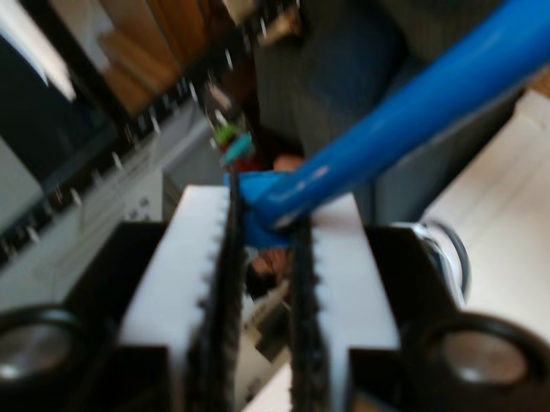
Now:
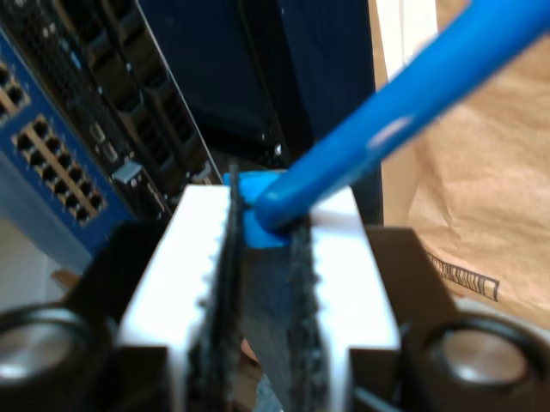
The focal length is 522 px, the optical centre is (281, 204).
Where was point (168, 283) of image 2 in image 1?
moved
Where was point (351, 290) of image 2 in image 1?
moved
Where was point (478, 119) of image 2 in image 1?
out of view
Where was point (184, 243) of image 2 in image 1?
moved
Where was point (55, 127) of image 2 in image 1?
out of view
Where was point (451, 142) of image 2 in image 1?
out of view
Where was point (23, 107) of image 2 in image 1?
out of view
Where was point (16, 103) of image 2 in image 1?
out of view
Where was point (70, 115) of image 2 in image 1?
out of view
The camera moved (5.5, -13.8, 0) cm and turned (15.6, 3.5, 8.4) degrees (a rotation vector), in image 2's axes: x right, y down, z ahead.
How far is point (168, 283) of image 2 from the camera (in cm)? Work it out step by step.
Same point in image 1: it moved, so can't triangulate
Depth by eye ≈ 7.8 cm
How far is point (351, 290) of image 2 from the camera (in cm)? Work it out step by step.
Same point in image 1: it moved, so can't triangulate
Depth by eye ≈ 7.7 cm
